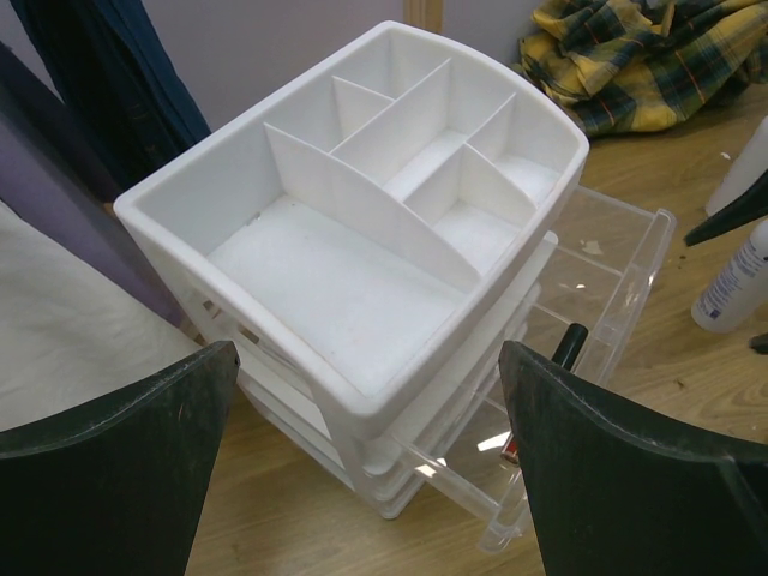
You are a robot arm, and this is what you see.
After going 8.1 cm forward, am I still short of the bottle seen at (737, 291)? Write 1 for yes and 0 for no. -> 1
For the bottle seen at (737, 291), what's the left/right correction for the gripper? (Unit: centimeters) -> Right: 32.3 cm.
